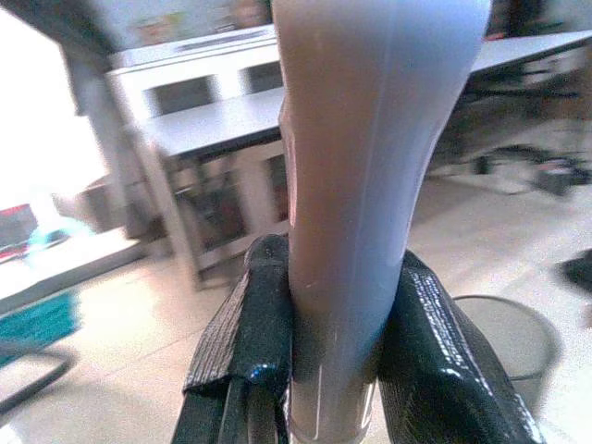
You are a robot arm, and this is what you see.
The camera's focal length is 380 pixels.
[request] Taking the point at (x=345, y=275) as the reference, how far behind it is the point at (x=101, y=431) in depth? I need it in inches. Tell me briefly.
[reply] Looks like 32.7 inches.
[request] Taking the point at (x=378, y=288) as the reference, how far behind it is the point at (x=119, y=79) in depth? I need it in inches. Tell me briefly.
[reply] Looks like 38.8 inches.
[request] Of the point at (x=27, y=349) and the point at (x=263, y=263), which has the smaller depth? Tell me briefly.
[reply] Should be the point at (x=263, y=263).
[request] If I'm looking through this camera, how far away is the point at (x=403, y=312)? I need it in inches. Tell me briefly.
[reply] Close to 2.5 inches.
